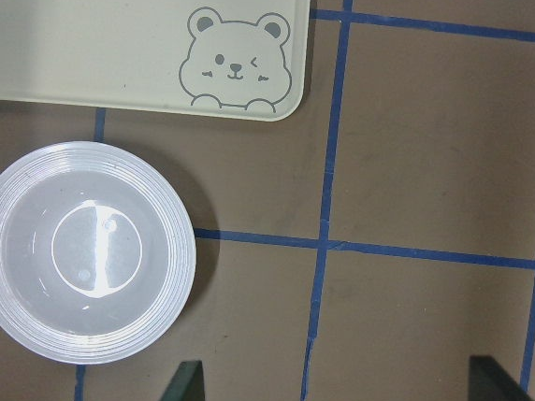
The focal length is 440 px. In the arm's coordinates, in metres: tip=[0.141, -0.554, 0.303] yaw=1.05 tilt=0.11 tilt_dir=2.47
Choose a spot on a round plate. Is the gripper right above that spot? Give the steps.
Round plate: pixel (98, 241)
Going straight down, the gripper lands at: (309, 265)
Error right in the image ≈ -0.221 m
Error up in the image ≈ 0.031 m
Image right, in the arm's axes = (cos(yaw), sin(yaw)) = (cos(1.05), sin(1.05)) = (0.498, 0.867)
Image up, in the arm's axes = (-sin(yaw), cos(yaw)) = (-0.867, 0.498)
Move = error right × image right + error up × image up = -0.221 × (0.498, 0.867) + 0.031 × (-0.867, 0.498) = (-0.137, -0.176) m
New position = tip + move = (0.141, -0.554) + (-0.137, -0.176) = (0.004, -0.730) m
Distance to move = √((-0.137)² + (-0.176)²) = 0.223 m
Lined up (within 0.02 m)? 0.223 ≥ 0.02, so no
